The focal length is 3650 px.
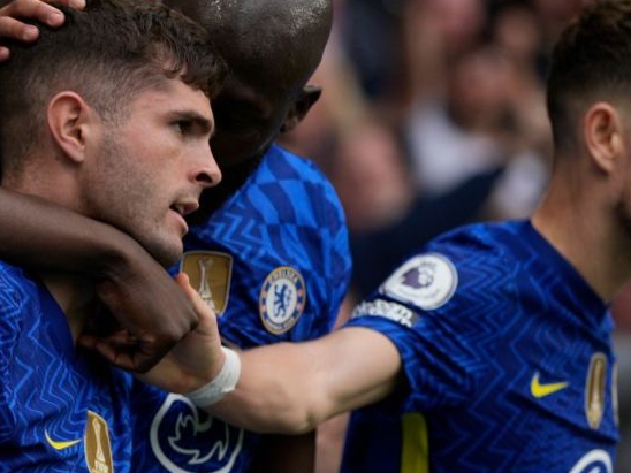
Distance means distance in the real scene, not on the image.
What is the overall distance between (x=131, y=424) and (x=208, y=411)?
0.79ft

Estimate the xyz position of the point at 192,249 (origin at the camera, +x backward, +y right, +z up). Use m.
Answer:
(-8.04, -0.27, -0.03)

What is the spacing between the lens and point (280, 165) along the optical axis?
8.57 m

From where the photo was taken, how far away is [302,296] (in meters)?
8.37

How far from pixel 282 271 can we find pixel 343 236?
505mm

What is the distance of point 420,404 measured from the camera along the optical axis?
8.71m

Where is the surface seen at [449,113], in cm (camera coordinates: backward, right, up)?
(-2028, 74, 68)

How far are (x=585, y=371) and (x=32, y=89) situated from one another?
2616mm

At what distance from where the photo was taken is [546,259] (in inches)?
363

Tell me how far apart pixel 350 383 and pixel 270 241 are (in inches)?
14.9

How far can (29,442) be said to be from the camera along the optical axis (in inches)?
259

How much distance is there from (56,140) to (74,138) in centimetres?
3

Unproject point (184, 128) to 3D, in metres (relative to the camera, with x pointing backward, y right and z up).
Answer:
(-7.10, -0.25, 0.21)

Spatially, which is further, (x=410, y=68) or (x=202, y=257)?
(x=410, y=68)

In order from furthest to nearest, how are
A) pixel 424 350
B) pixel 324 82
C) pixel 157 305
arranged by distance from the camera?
pixel 324 82 > pixel 424 350 > pixel 157 305

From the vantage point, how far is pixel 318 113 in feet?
61.8

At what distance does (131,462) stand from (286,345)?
0.53 metres

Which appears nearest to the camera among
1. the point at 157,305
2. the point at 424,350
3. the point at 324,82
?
the point at 157,305

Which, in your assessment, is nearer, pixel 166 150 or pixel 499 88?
pixel 166 150

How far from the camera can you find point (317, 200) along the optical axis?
8548 mm

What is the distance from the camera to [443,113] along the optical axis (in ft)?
66.7

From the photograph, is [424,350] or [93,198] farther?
[424,350]

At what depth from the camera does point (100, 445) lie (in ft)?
23.3
